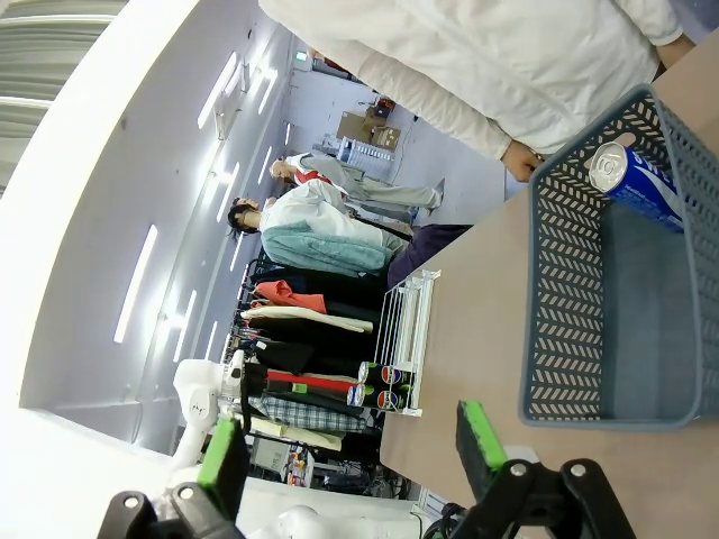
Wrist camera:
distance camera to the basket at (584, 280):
451 mm.
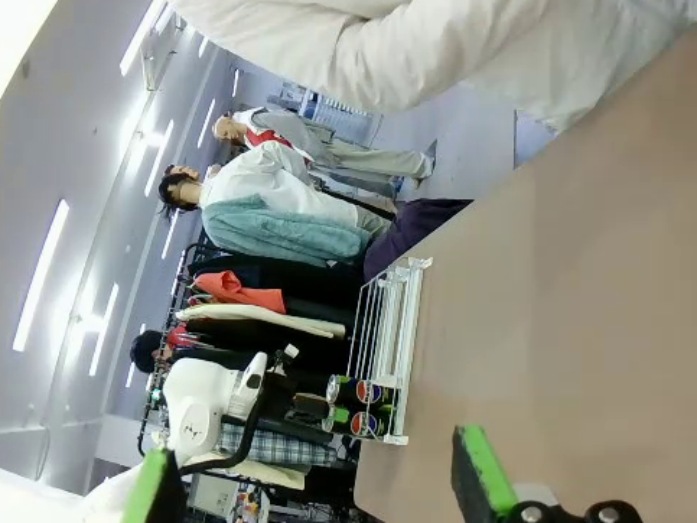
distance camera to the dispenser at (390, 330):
1146 mm.
